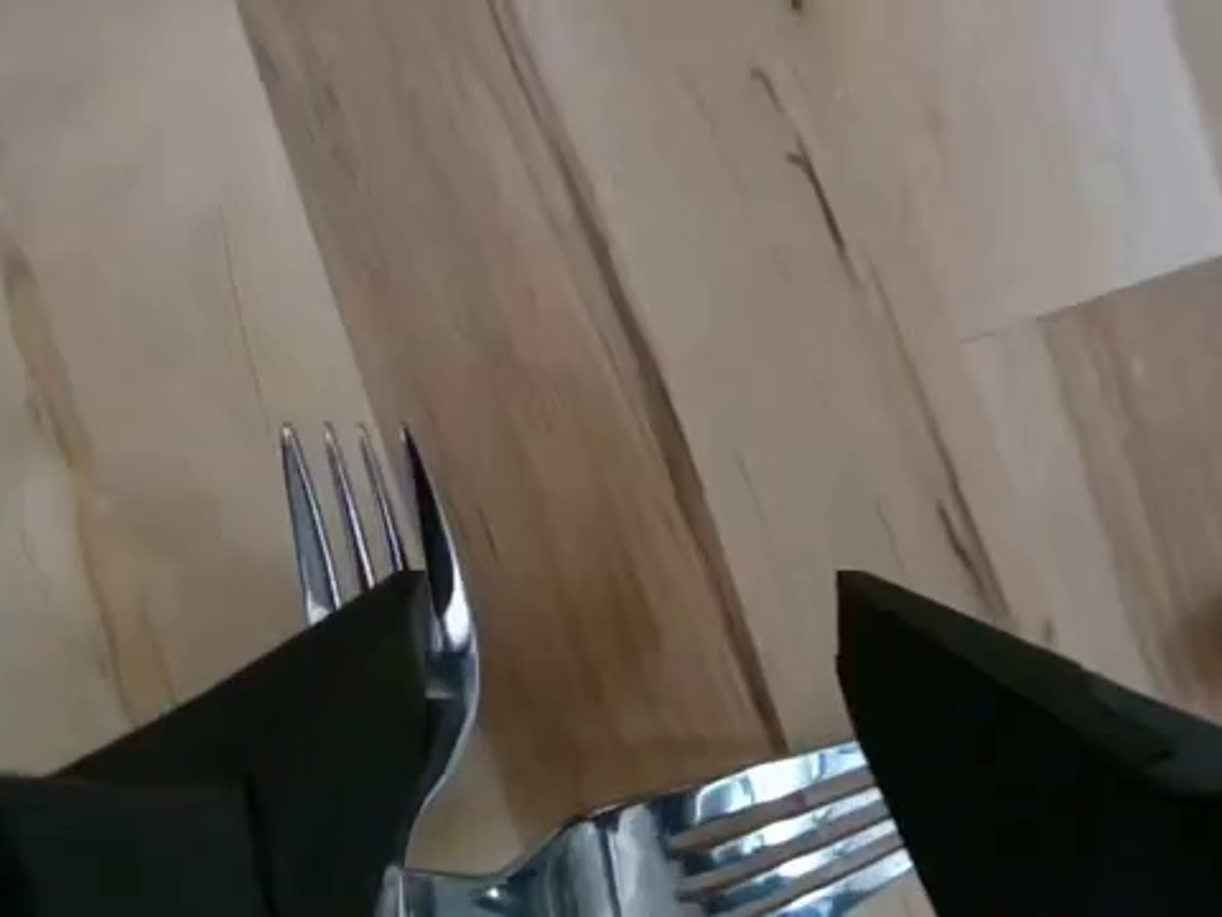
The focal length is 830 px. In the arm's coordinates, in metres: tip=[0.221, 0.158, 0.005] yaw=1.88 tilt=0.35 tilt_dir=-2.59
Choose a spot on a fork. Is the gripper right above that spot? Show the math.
Fork: at (765, 841)
Spot straight below the gripper: (641, 577)
Error right in the picture ≈ 0.019 m
Error up in the picture ≈ -0.041 m
Picture right, in the arm's axes = (cos(yaw), sin(yaw)) = (cos(1.88), sin(1.88)) = (-0.304, 0.953)
Picture up, in the arm's axes = (-sin(yaw), cos(yaw)) = (-0.953, -0.304)
Move = error right × picture right + error up × picture up = 0.019 × (-0.304, 0.953) + (-0.041) × (-0.953, -0.304) = (0.033, 0.031) m
New position = tip + move = (0.221, 0.158) + (0.033, 0.031) = (0.254, 0.189) m
Distance to move = √(0.033² + 0.031²) = 0.045 m
Lined up (within 0.02 m)? 0.045 ≥ 0.02, so no
